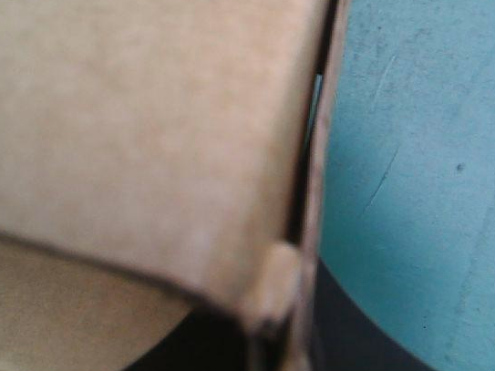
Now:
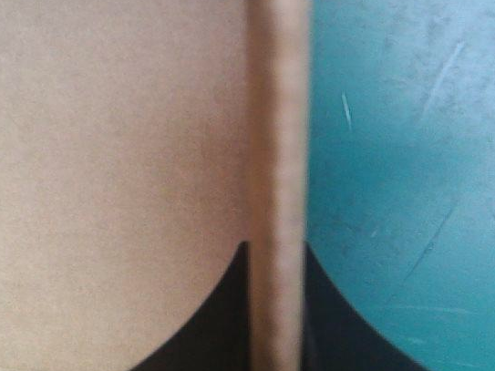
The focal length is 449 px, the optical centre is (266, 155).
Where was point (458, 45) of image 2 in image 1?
[392, 56]
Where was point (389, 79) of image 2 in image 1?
[357, 75]
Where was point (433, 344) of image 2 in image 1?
[392, 248]
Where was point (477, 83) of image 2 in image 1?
[404, 76]
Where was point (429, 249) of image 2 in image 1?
[385, 177]
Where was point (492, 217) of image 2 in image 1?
[421, 154]
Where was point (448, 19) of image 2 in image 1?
[387, 44]
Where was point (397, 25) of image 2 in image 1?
[361, 47]
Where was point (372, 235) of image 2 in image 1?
[349, 168]
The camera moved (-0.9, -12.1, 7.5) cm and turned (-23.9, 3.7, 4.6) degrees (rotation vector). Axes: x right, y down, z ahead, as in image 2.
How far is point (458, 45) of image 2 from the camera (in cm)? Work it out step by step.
Same point in image 1: (392, 56)
Lens distortion: small
With the camera's turn undone = (392, 56) rotated by (23.9, -3.7, -4.6) degrees = (366, -183)
Disparity in y = -183 - 45 = -228 px
Pixels from centre = -183 - 155 = -338 px
Depth = (focal length * move down - pixels from centre * move ahead) / disparity = (449 * (-12.1) - (-338) * 7.5) / (-228) = (-5432.9 - (-2535)) / (-228) = -2897.9 / (-228) = 12.7 cm
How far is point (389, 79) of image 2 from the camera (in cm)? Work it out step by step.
Same point in image 1: (357, 75)
Lens distortion: small
With the camera's turn undone = (357, 75) rotated by (23.9, -3.7, -4.6) degrees = (325, -153)
Disparity in y = -153 - 79 = -232 px
Pixels from centre = -153 - 155 = -308 px
Depth = (focal length * move down - pixels from centre * move ahead) / disparity = (449 * (-12.1) - (-308) * 7.5) / (-232) = (-5432.9 - (-2310)) / (-232) = -3122.9 / (-232) = 13.5 cm
